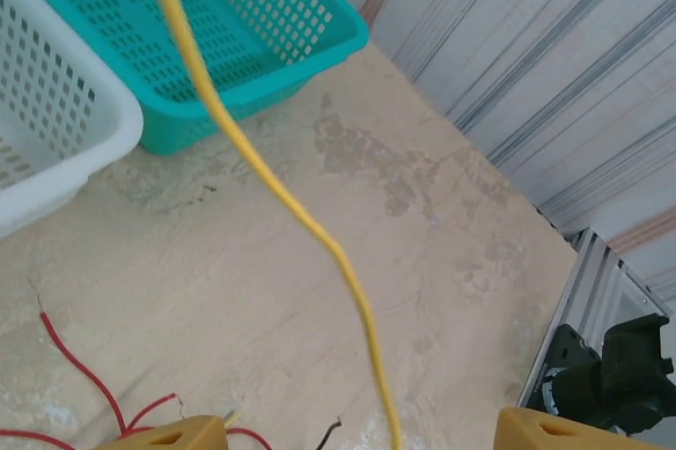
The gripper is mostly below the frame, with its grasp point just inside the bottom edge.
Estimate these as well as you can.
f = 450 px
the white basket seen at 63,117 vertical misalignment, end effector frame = 1.1 inches up.
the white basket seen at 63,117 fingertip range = 13.2 inches.
